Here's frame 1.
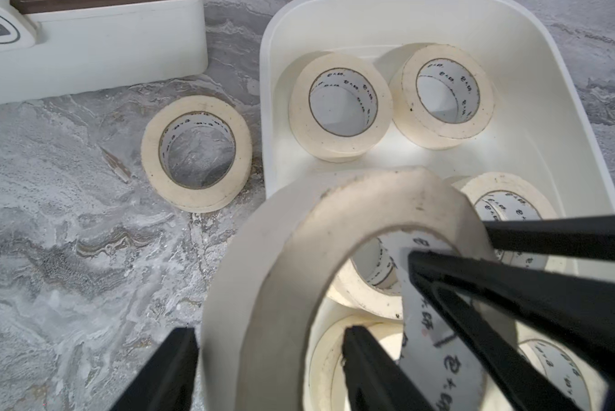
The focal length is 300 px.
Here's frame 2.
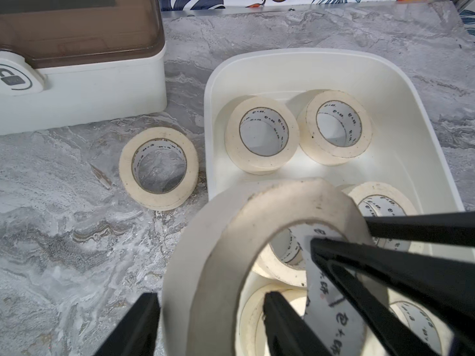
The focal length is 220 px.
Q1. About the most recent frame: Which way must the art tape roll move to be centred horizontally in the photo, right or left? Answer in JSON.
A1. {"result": "right"}

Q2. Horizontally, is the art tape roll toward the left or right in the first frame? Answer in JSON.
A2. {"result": "left"}

